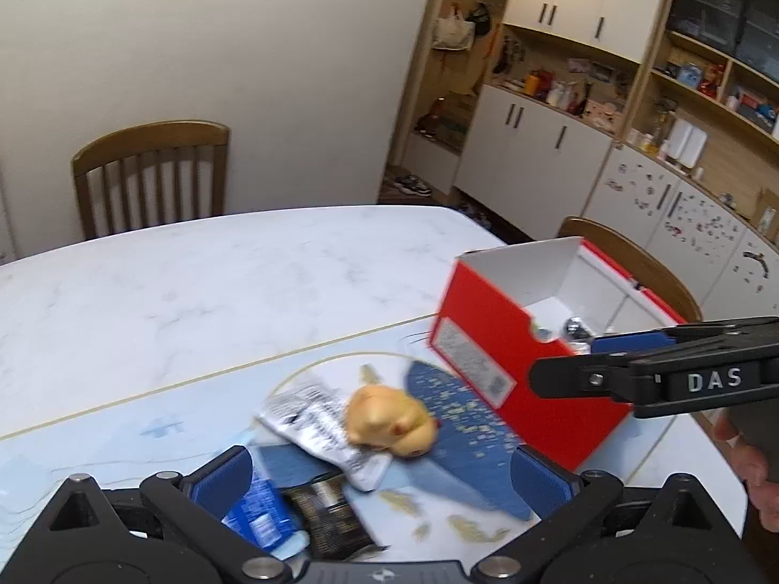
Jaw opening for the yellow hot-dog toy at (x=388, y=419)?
4.5 centimetres
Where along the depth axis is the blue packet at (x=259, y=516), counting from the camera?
23.2 centimetres
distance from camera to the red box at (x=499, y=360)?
35.6 centimetres
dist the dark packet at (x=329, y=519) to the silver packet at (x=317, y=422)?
8.9 centimetres
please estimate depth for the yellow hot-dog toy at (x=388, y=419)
28.0 centimetres
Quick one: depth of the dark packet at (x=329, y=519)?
23.8 centimetres
